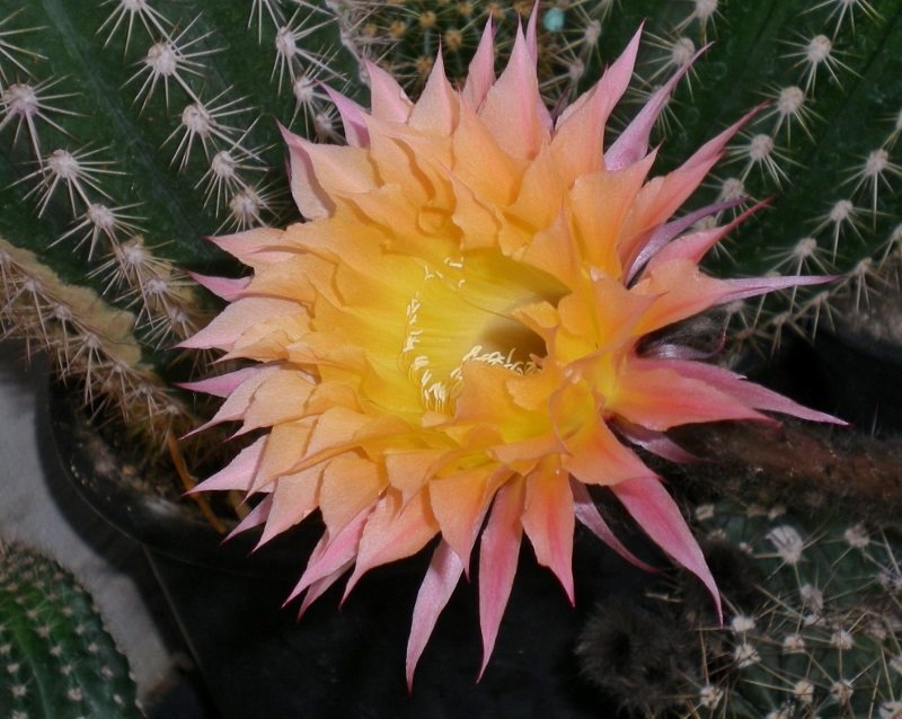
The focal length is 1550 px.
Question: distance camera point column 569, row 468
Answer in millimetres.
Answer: Roughly 224 millimetres

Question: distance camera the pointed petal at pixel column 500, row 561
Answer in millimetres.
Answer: Roughly 232 millimetres

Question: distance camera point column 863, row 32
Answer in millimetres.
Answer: Roughly 279 millimetres

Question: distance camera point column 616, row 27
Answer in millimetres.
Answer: Roughly 301 millimetres

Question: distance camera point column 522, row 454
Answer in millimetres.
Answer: Roughly 224 millimetres

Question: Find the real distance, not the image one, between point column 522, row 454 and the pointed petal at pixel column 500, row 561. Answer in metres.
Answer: Roughly 0.019 metres

